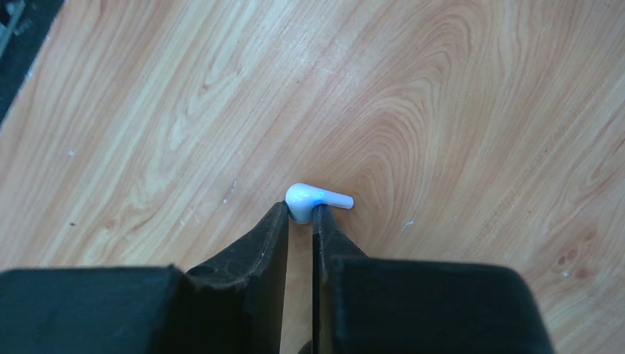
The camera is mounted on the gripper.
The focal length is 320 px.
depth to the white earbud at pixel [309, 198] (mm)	145
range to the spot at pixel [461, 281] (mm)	33
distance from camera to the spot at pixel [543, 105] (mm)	142
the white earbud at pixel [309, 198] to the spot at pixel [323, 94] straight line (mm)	49
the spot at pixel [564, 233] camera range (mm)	147
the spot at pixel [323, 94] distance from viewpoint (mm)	148
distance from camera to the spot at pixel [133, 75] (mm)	154
